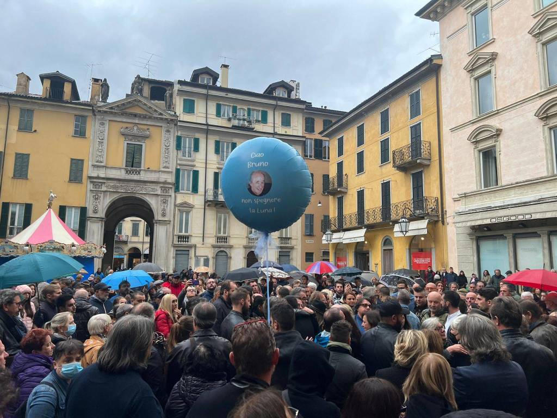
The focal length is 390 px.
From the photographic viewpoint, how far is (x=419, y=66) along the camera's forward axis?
21.6 m

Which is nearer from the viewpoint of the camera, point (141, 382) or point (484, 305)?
point (141, 382)

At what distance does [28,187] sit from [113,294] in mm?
21795

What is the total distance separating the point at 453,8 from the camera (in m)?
19.6

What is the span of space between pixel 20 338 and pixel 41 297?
1.51m

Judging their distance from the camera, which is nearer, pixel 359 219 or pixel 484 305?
pixel 484 305

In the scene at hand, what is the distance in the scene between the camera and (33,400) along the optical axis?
2.80m

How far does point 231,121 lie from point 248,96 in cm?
276

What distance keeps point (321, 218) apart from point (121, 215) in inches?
694

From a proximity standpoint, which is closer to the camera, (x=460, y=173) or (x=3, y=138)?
(x=460, y=173)

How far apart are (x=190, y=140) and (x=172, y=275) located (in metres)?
22.1

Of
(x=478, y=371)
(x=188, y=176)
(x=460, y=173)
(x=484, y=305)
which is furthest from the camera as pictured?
(x=188, y=176)

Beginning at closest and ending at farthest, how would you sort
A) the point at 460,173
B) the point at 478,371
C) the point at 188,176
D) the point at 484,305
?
1. the point at 478,371
2. the point at 484,305
3. the point at 460,173
4. the point at 188,176

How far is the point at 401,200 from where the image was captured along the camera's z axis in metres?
23.5

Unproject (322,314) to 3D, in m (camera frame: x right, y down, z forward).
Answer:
(0.63, 1.49, 5.48)

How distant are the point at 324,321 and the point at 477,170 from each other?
16.6 meters

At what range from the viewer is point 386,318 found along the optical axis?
402 centimetres

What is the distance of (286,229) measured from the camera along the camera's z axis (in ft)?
108

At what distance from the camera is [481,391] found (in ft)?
9.28

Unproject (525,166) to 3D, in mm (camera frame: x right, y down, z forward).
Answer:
(9996, -1704, 15703)

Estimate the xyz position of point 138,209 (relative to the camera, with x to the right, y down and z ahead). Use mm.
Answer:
(-12191, 24, 33938)

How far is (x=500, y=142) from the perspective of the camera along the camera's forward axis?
664 inches

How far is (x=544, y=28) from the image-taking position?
49.4ft
